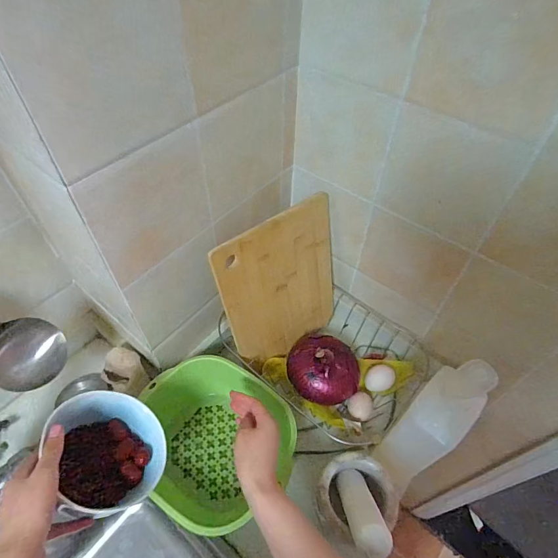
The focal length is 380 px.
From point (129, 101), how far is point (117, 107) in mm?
13

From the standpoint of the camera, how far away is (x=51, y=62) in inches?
10.77

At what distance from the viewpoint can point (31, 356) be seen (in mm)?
496

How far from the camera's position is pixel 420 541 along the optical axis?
113.5 centimetres

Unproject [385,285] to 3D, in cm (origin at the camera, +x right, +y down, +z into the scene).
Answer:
(17.9, 1.2, 64.1)

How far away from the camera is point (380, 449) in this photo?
0.56m

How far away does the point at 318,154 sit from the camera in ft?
1.84

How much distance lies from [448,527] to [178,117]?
1401 millimetres

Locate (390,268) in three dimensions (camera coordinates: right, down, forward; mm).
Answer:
(180, -18, 612)

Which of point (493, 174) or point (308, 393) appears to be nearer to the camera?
point (493, 174)

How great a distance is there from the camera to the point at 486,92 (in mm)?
375

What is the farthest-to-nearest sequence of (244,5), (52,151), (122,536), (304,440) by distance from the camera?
(122,536)
(304,440)
(244,5)
(52,151)

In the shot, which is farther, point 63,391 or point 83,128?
point 63,391

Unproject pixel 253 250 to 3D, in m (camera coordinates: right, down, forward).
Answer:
(-0.036, -0.040, 0.531)

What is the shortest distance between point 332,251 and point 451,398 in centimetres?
33.1

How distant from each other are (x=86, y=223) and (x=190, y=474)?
0.40 metres

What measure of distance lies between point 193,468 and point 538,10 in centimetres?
66.7

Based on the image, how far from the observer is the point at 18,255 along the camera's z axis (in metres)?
0.54

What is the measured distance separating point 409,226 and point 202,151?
30.0cm

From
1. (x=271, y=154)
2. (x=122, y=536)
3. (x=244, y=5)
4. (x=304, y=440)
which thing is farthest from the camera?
(x=122, y=536)

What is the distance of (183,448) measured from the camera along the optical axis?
58.6 centimetres

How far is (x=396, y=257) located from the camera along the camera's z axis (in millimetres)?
592

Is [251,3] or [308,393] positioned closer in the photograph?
[251,3]
